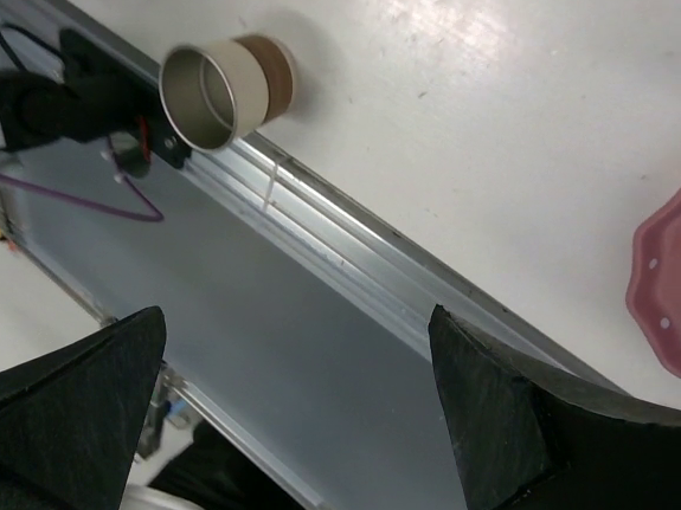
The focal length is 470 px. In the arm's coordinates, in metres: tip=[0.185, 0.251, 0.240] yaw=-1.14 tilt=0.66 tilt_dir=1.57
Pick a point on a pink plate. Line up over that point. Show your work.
Pink plate: pixel (653, 298)
Going straight down, the gripper lands at: (507, 123)
Offset right in the picture: about 0.116 m
Offset up in the picture: about -0.086 m
Picture right, in the arm's axes = (cos(yaw), sin(yaw)) = (cos(-1.14), sin(-1.14)) = (0.418, -0.909)
Picture up, in the arm's axes = (-sin(yaw), cos(yaw)) = (0.909, 0.418)
Move = offset right * picture right + offset up * picture up = 0.116 * (0.418, -0.909) + (-0.086) * (0.909, 0.418) = (-0.030, -0.141) m
Goal = tip + move = (0.185, 0.251) + (-0.030, -0.141) = (0.155, 0.110) m
Length of the move = sqrt((-0.030)^2 + (-0.141)^2) = 0.144 m
Lined up before the move (within 0.02 m)? 0.144 >= 0.02, so no
